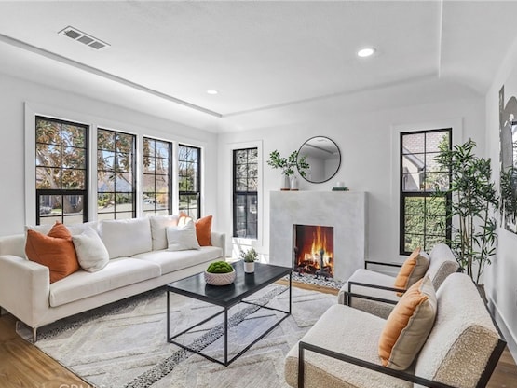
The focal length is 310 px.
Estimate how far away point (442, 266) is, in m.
2.172
